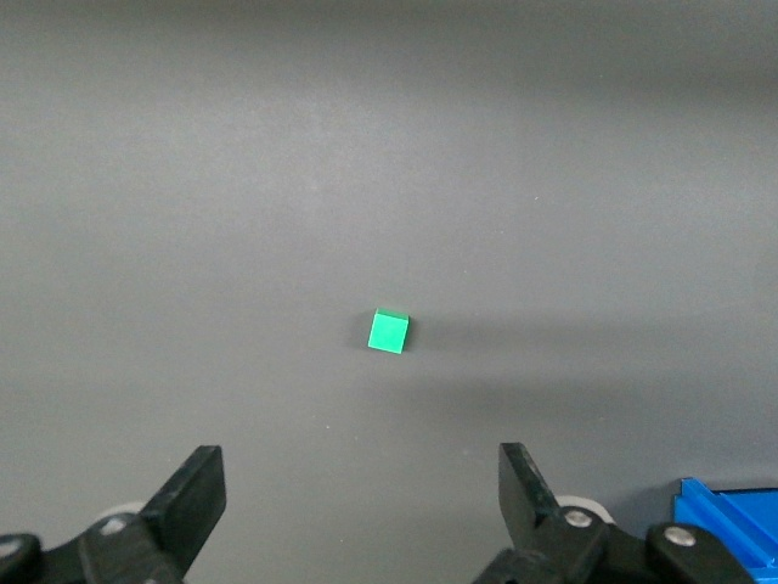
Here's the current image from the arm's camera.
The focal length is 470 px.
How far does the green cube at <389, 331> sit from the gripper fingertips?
I estimate 0.336 metres.

